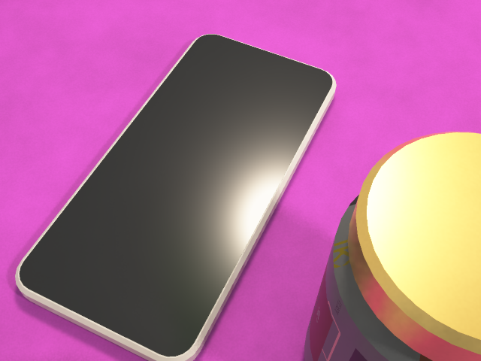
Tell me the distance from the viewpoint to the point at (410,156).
13.6 cm
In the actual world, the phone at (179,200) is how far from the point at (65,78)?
9.8 cm
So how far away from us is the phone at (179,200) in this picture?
23.1 cm
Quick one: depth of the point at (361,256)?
12.4 cm
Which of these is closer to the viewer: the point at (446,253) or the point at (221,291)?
the point at (446,253)
